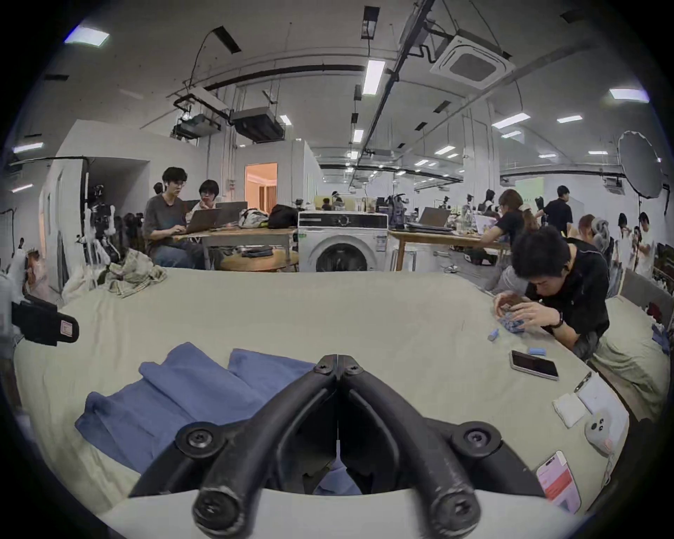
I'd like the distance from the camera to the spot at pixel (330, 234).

49.3 inches

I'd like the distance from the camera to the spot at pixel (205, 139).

168.6 inches

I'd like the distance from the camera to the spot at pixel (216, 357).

13.7 inches

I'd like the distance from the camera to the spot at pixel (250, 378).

11.8 inches

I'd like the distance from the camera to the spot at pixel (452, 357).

14.5 inches

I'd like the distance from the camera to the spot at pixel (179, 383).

9.9 inches

